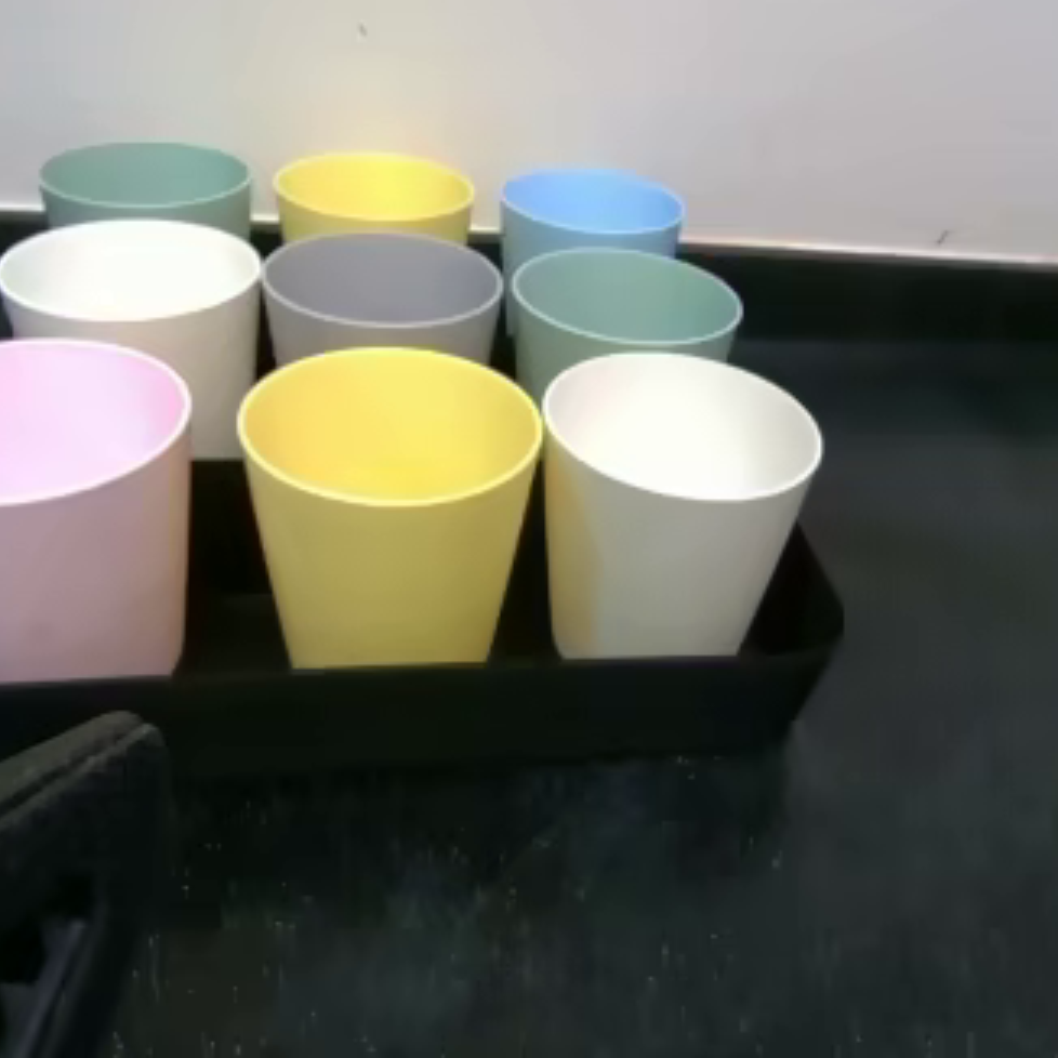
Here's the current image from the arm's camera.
The span of the yellow cup near column 387, row 430 from edge to edge is 6.1 centimeters.
The width across the white cup near column 683, row 455 works out to 6.3 centimeters.
Depth-wise, of the white cup near column 683, row 455 and the black tray, the nearer is the black tray.
The estimated depth of the yellow cup near column 387, row 430 from the camera is 28.8 centimeters.
